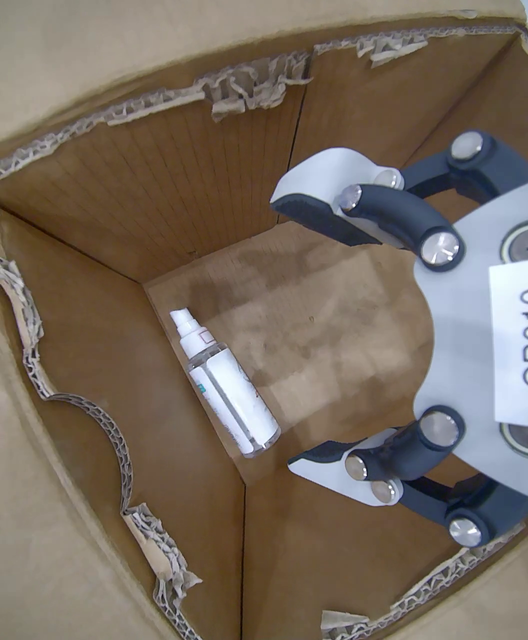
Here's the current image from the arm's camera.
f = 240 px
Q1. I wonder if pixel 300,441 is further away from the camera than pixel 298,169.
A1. yes

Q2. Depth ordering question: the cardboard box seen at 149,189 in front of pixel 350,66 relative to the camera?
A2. no

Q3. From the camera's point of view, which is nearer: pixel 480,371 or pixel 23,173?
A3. pixel 480,371

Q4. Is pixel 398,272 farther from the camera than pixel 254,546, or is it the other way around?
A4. pixel 398,272

